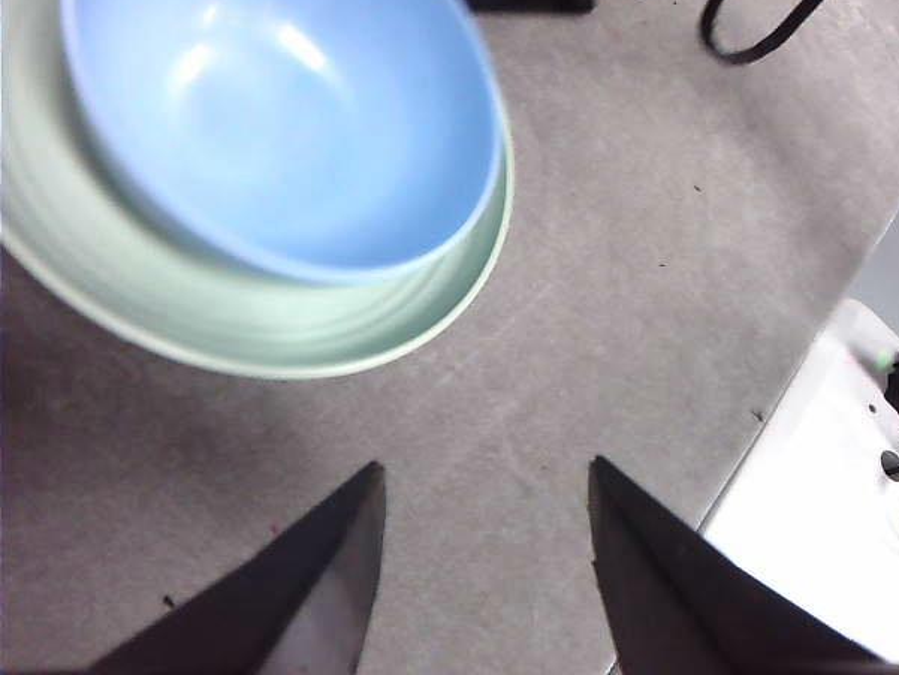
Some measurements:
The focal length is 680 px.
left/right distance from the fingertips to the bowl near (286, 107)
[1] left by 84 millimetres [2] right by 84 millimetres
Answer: [1] left by 84 millimetres
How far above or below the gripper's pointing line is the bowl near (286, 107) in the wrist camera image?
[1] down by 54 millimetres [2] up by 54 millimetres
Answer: [2] up by 54 millimetres
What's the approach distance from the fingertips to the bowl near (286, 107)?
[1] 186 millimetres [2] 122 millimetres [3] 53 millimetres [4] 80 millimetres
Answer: [1] 186 millimetres
